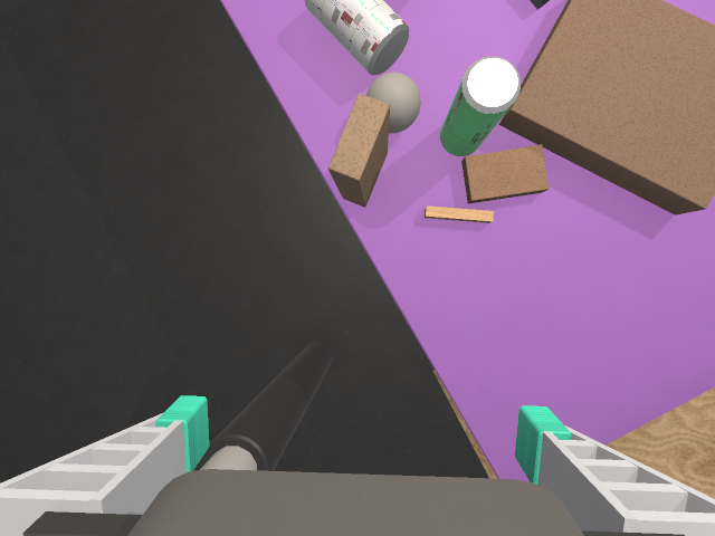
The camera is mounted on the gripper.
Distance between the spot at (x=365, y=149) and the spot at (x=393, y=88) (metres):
0.121
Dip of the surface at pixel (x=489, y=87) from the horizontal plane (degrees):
0
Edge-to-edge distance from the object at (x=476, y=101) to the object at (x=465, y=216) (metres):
0.068
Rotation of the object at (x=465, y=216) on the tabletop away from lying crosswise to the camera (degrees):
5
